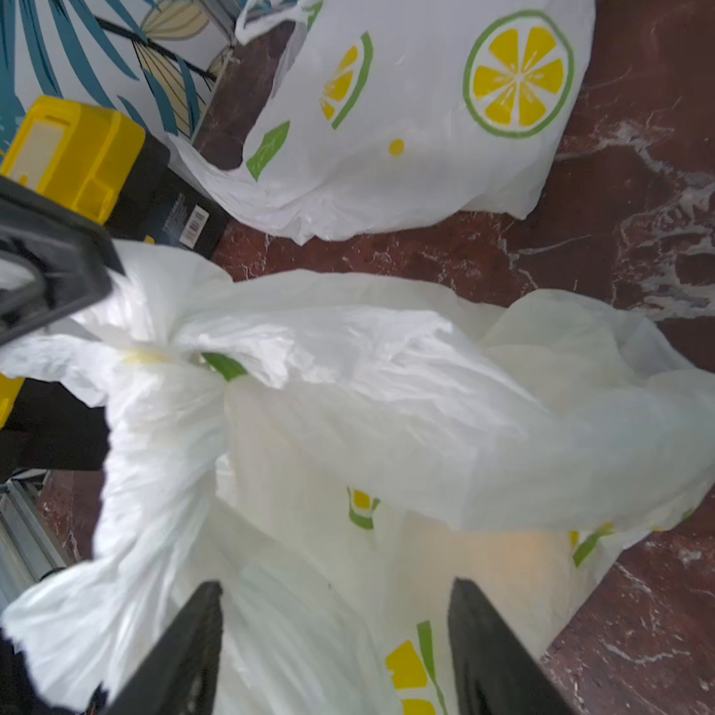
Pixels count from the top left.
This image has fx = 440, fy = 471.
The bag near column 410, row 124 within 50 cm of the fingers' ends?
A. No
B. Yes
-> B
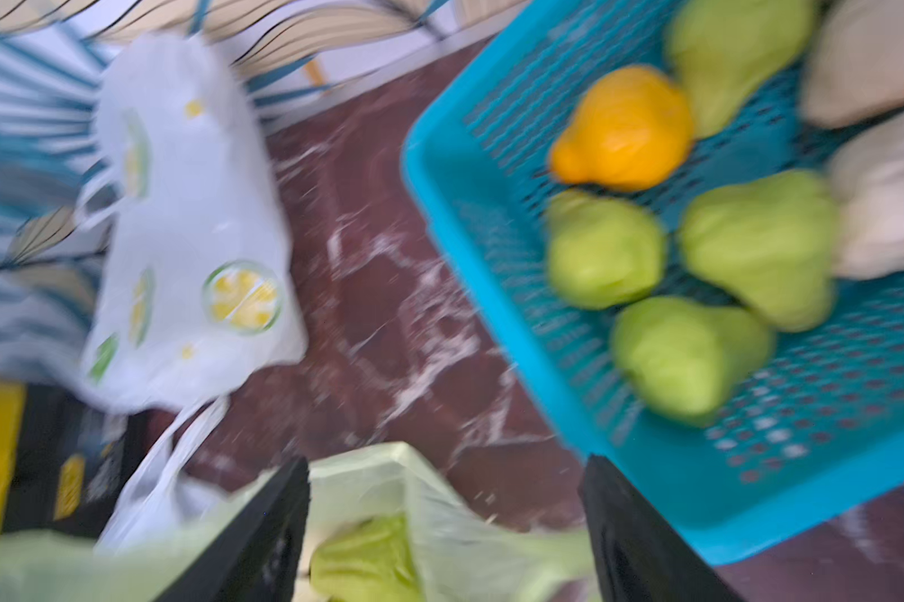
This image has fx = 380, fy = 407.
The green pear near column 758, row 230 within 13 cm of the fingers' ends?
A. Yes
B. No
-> B
